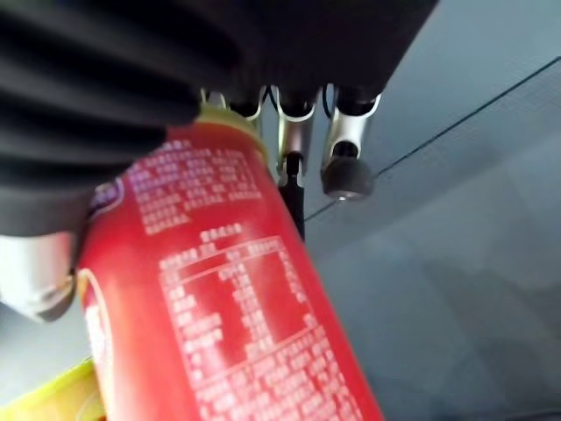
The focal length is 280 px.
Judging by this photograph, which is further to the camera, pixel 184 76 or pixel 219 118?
pixel 219 118

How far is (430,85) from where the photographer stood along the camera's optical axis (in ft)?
0.645

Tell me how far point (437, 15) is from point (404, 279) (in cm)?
19.1

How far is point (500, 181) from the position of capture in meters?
0.186

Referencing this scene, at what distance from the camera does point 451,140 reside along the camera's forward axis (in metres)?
0.195

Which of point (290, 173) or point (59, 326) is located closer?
point (290, 173)

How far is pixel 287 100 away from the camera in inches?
4.71

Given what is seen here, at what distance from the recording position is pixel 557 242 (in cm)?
17.7

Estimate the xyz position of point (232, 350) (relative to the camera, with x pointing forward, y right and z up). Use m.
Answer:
(0.063, -0.008, -0.029)

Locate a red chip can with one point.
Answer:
[218, 308]

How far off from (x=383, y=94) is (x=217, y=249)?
0.202m

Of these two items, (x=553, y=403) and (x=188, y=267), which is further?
(x=553, y=403)

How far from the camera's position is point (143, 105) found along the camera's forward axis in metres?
0.049

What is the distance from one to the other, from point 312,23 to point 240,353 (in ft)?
0.230

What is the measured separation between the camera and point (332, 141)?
0.121 metres

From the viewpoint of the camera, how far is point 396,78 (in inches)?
8.09

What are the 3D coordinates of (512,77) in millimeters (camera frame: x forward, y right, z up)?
(175, 156, 93)

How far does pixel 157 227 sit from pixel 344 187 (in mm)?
77
